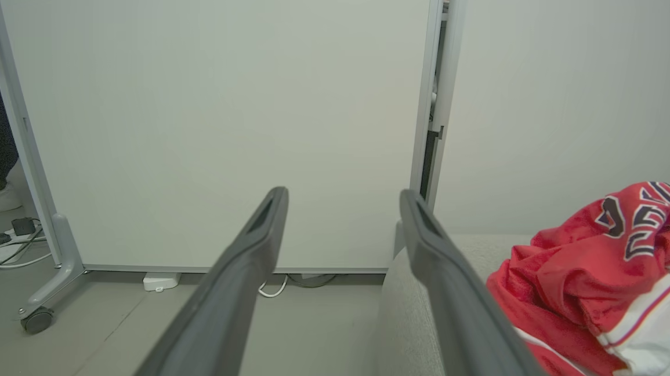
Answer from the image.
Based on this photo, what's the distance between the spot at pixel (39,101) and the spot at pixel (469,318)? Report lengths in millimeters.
around 999 millimeters
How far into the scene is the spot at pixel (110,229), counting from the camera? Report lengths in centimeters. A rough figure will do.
around 81 centimeters
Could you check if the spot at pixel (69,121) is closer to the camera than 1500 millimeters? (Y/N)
Y
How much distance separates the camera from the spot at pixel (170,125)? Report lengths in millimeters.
around 699 millimeters
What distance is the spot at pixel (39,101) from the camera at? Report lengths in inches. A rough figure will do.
around 27 inches
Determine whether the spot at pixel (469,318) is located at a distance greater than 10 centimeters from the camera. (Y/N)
N
